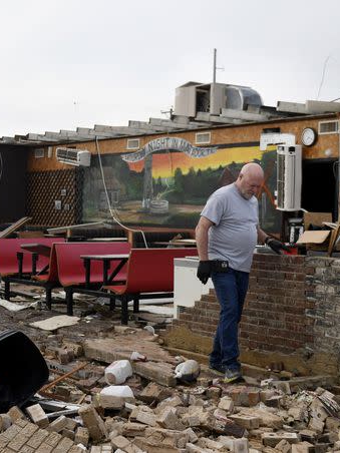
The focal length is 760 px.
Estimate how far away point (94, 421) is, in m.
4.672
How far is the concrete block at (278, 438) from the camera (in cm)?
477.7
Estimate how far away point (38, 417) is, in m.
4.727
